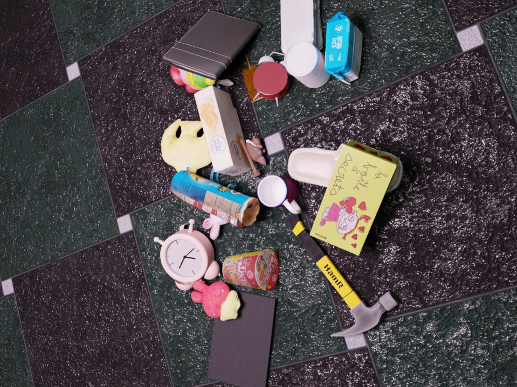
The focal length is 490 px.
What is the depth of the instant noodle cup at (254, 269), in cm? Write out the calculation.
Edges: (222, 269), (278, 269)
True size parallel to the image plane ≈ 13.7 cm
Apparent size = 278 - 222 = 56 px
Distance from the camera = focal length · true size / apparent size = 490 · 13.7 / 56 = 119.9 cm
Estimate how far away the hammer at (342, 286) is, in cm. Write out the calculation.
Edges: (284, 218), (393, 308)
True size parallel to the image plane ≈ 32.8 cm
Apparent size = √((393 - 284)² + (308 - 218)²) = 141 px
Distance from the camera = focal length · true size / apparent size = 490 · 32.8 / 141 = 114.0 cm
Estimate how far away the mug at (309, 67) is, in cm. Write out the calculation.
Edges: (289, 48), (326, 83)
True size parallel to the image plane ≈ 11.7 cm
Apparent size = √((326 - 289)² + (83 - 48)²) = 51 px
Distance from the camera = focal length · true size / apparent size = 490 · 11.7 / 51 = 112.4 cm
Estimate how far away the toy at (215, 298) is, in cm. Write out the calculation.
Edges: (192, 300), (240, 300)
True size parallel to the image plane ≈ 11.8 cm
Apparent size = 240 - 192 = 48 px
Distance from the camera = focal length · true size / apparent size = 490 · 11.8 / 48 = 120.5 cm
